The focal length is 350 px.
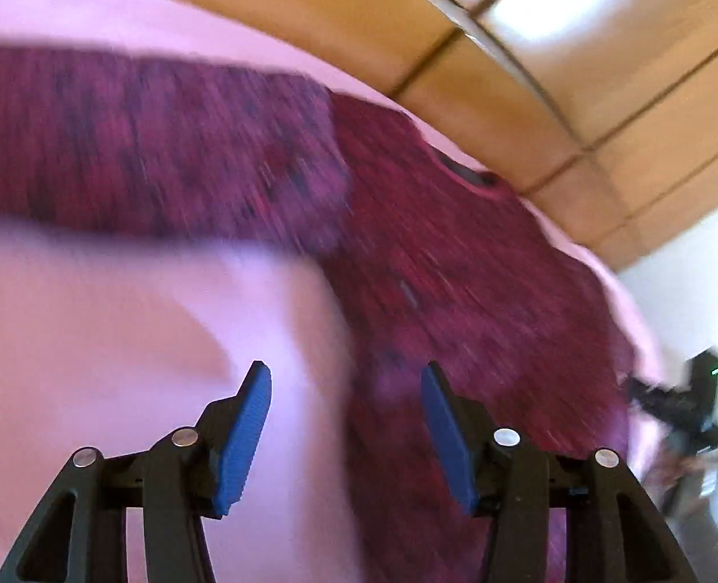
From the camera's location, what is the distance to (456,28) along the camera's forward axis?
34.5 centimetres

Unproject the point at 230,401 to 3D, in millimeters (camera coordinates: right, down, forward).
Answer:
(-36, 31, 93)

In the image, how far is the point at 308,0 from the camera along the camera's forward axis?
302mm

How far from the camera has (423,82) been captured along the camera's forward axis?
1.387 feet

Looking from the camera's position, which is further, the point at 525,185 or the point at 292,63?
the point at 525,185

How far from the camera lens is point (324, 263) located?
0.633ft

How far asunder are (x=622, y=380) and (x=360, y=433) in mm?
413

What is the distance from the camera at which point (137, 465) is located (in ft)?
0.216

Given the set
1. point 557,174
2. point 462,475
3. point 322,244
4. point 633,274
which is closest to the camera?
point 462,475

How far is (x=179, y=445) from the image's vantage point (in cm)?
7.0

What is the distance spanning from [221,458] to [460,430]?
0.196 feet

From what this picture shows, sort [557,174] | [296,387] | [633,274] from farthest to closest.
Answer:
1. [633,274]
2. [557,174]
3. [296,387]

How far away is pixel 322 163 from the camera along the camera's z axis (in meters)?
0.187

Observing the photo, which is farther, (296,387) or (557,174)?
(557,174)

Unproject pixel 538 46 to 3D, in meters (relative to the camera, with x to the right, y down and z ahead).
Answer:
(0.254, -0.337, 0.358)

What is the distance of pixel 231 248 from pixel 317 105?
0.382 feet

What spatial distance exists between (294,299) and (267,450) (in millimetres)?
74

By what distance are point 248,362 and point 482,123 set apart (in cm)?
51.7

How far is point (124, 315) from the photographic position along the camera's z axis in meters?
0.115

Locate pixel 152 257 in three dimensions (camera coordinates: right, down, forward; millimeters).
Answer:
(-88, -14, 133)

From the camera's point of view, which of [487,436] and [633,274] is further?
[633,274]

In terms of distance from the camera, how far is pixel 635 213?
2.417ft

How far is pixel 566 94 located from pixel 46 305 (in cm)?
64.3
